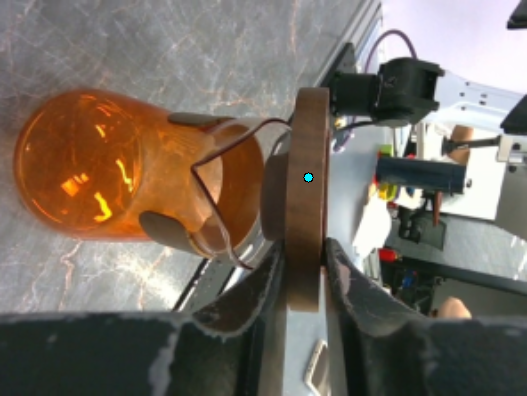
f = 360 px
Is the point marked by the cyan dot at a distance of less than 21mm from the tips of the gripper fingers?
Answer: no
